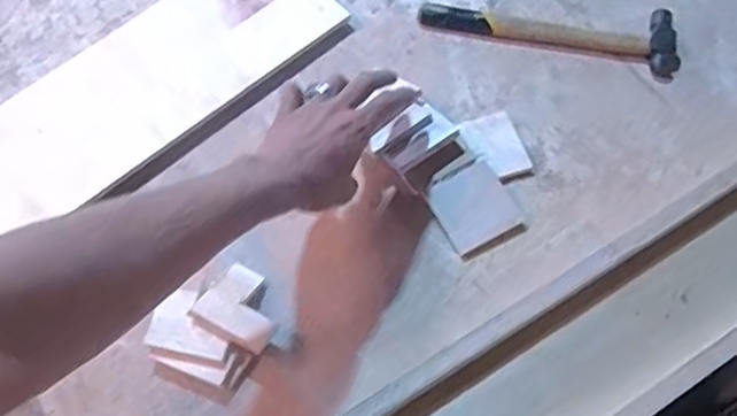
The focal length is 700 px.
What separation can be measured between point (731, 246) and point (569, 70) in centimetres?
24.3

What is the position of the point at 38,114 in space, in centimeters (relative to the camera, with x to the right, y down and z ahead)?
(-33.6, -9.5, 71.3)

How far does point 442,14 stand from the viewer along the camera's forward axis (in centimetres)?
77.3

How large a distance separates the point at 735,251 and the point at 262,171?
0.426 meters

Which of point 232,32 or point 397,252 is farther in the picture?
point 232,32

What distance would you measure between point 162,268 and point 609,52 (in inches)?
21.24

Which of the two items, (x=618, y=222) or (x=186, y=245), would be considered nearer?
(x=186, y=245)

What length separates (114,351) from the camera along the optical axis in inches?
23.96

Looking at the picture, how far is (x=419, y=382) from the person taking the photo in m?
0.561

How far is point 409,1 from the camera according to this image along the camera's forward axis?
0.786 meters

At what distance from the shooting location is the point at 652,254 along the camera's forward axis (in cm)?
63.3

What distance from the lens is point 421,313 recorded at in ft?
2.058

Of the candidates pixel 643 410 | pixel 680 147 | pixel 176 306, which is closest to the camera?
pixel 643 410

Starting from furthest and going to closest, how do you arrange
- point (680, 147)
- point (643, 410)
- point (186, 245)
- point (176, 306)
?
point (680, 147), point (176, 306), point (643, 410), point (186, 245)

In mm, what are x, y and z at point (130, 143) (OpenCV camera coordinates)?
(-239, -65, 703)

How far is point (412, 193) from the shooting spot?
0.674m

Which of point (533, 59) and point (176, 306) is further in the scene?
point (533, 59)

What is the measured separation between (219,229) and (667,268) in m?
0.397

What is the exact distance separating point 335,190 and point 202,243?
16.7 cm

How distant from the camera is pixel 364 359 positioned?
60.4 centimetres

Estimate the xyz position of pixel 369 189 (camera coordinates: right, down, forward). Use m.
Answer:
(0.001, -0.018, 0.680)

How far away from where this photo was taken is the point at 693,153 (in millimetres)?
690

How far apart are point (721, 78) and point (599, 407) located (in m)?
0.388
